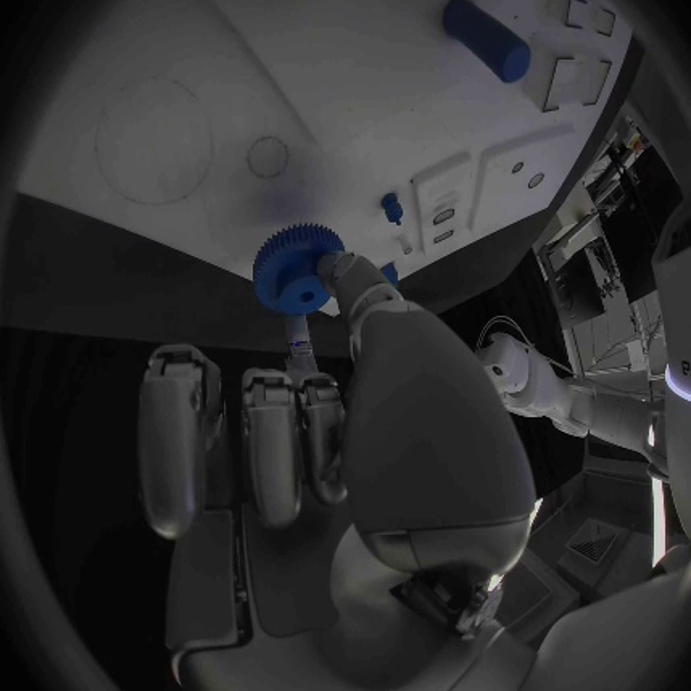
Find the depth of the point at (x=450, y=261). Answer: 31.3 centimetres
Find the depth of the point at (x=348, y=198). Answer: 14.9 centimetres
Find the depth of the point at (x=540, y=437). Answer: 92.7 centimetres
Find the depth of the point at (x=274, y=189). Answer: 12.0 centimetres
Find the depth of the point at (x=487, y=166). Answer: 13.4 centimetres
